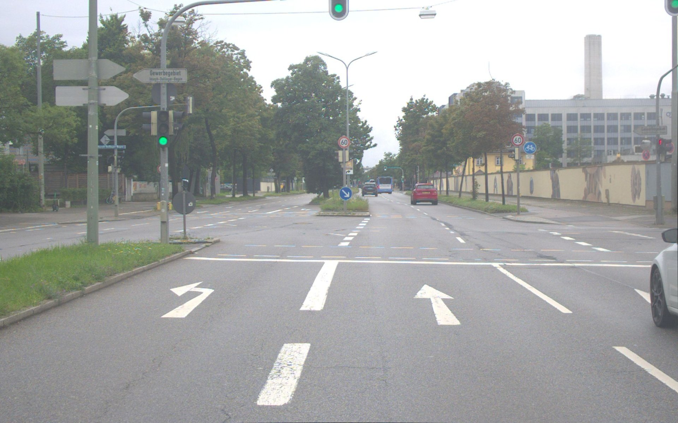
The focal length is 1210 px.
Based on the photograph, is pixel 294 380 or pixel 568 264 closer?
pixel 294 380

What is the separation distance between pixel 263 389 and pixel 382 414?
1.15 m

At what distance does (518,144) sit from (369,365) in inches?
2405

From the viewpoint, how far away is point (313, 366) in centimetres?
985

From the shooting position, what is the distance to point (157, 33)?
79157 mm

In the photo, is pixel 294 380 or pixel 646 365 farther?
pixel 646 365

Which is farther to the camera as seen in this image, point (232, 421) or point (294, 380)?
point (294, 380)

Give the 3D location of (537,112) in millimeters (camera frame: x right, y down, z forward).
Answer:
(10349, -4866, 62373)

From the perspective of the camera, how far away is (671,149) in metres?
44.7

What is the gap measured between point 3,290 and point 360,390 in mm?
6256

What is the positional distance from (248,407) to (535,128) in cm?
5666

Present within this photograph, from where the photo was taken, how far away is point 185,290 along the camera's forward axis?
54.8 feet

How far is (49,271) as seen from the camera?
15789 millimetres

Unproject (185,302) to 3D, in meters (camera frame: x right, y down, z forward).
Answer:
(-1.86, 1.18, 14.96)

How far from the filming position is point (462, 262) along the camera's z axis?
23137 millimetres

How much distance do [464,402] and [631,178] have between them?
5624cm

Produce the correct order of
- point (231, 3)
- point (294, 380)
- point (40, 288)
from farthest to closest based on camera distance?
point (231, 3)
point (40, 288)
point (294, 380)

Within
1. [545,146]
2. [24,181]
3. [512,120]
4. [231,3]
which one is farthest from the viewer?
[24,181]

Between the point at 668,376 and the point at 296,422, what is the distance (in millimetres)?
3541

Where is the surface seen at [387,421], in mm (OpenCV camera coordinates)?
(328, 1384, 7875)

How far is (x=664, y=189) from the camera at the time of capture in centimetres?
5543

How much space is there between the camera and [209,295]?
16238 mm

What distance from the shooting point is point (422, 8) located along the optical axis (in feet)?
166
